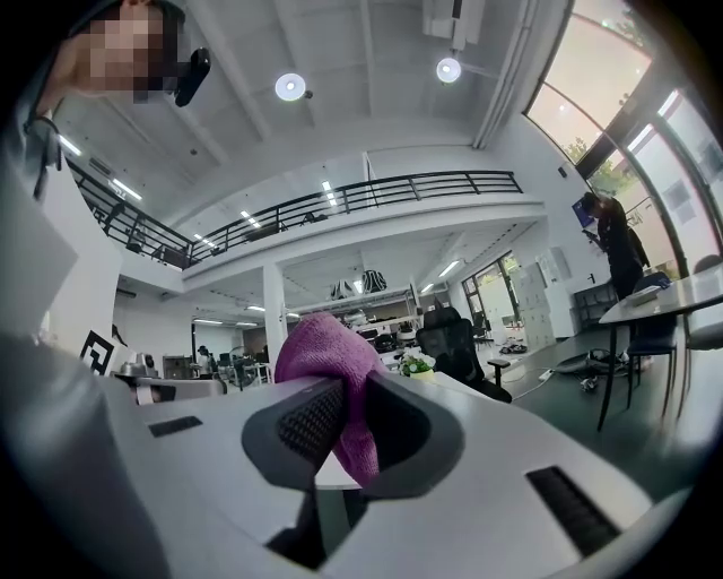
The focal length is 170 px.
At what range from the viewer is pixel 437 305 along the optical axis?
2.243 metres

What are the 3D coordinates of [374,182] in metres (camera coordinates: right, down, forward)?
(0.280, -1.970, 2.906)

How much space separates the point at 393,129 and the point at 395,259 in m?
3.221

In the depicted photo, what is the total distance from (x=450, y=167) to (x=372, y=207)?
2.075 meters

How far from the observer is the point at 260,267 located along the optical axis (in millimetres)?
2580

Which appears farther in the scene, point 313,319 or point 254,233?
point 254,233

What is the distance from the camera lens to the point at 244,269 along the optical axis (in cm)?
258.4

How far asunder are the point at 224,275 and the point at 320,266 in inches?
75.57

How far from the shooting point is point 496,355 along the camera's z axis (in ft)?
11.329

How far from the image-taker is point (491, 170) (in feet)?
9.184

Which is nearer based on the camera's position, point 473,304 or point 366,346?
point 366,346

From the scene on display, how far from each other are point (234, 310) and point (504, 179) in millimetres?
7889

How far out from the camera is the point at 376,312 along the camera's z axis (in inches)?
257.90

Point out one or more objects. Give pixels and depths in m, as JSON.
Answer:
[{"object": "cloth", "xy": [322, 352], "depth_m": 0.098}]

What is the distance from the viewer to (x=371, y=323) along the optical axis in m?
2.308

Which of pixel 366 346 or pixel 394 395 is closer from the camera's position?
pixel 394 395

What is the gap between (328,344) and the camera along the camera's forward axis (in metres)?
0.101

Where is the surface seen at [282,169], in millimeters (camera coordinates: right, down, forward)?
(-1772, -2737, 3284)
